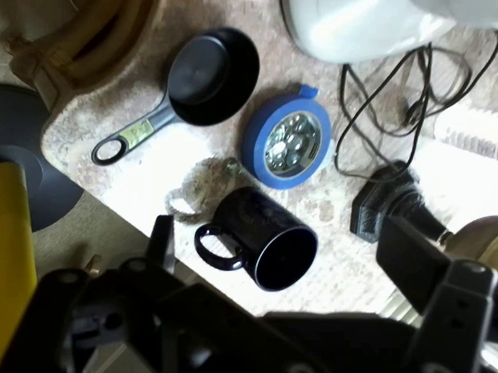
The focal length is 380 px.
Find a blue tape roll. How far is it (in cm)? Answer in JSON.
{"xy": [287, 104], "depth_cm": 39.7}
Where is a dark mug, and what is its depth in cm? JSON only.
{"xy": [280, 260], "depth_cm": 43.2}
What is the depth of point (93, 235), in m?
1.04
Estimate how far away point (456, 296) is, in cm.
9.3
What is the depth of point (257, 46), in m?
0.38
